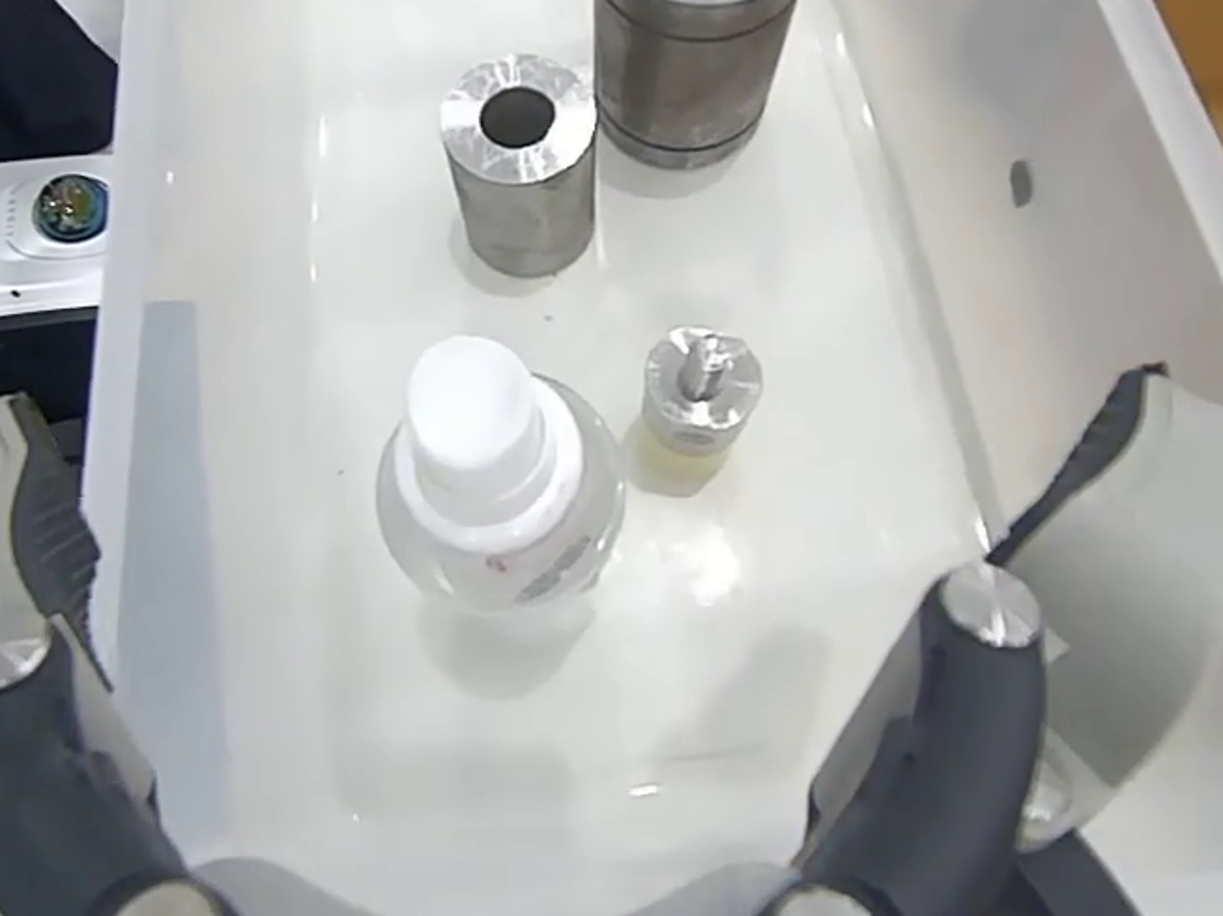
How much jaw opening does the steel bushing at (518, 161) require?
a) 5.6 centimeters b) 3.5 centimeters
b) 3.5 centimeters
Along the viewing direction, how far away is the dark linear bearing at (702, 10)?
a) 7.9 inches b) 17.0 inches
a) 7.9 inches
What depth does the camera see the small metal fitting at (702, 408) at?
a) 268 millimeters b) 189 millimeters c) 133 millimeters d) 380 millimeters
b) 189 millimeters
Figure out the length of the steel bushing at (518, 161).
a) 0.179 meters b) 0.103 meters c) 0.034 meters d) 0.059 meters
d) 0.059 meters
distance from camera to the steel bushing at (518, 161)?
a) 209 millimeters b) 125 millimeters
a) 209 millimeters
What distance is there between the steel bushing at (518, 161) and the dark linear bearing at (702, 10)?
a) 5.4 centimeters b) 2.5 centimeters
a) 5.4 centimeters
